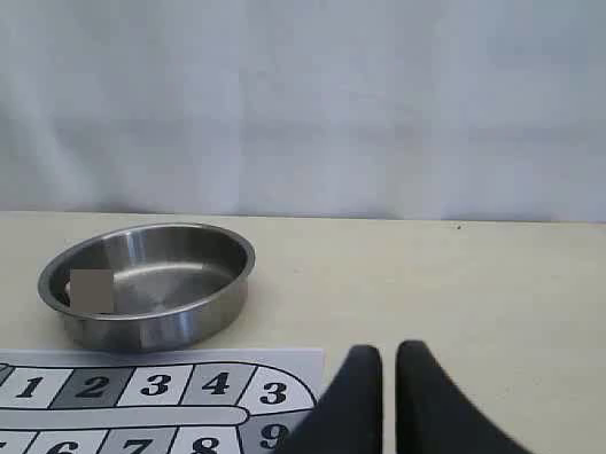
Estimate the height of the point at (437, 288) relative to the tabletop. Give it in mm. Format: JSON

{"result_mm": 0}

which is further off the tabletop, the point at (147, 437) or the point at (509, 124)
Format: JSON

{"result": "point at (509, 124)"}

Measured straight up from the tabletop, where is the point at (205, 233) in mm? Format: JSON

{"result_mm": 40}

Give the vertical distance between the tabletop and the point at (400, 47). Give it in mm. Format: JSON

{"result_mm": 207}

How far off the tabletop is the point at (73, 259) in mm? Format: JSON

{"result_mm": 39}

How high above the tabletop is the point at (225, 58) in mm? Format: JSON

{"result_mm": 190}

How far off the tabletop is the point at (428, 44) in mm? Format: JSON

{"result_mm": 210}

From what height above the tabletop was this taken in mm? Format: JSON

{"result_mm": 289}

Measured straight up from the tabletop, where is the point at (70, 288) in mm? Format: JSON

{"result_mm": 21}

